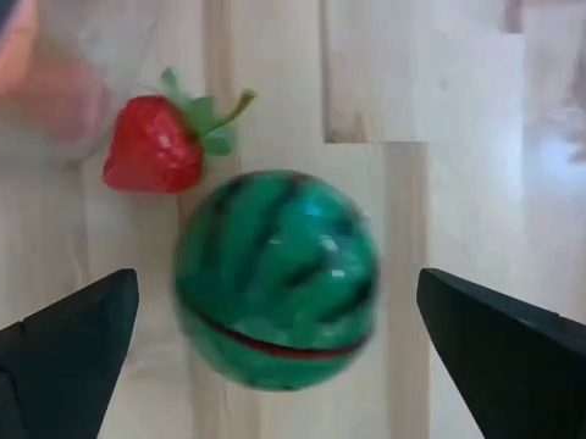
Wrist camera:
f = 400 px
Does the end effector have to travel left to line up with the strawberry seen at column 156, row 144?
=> Yes.
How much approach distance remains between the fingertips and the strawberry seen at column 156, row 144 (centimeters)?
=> About 2.0 cm.
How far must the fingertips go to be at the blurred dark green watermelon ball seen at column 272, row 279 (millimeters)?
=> About 11 mm.
